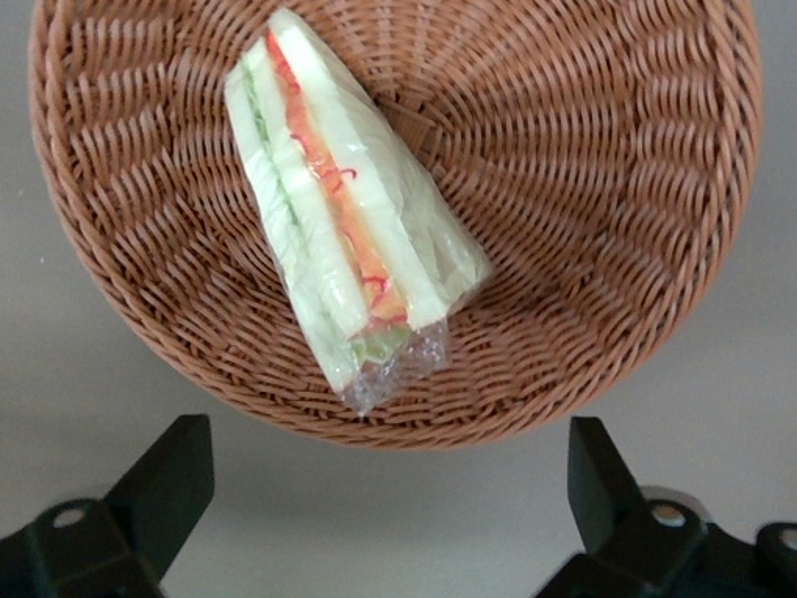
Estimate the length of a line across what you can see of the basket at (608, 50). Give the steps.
True size ~ 29.3 cm
Opposite edges: (38, 148), (757, 148)
Size in the image = 757 - 38 = 719 px
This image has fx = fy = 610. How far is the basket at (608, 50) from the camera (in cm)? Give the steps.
Depth = focal length * true size / size in the image = 610 * 29.3 / 719 = 24.9 cm
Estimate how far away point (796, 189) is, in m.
0.300
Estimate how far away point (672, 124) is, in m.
0.262
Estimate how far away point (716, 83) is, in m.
0.235
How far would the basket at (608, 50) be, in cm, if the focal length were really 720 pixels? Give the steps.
Depth = focal length * true size / size in the image = 720 * 29.3 / 719 = 29.3 cm
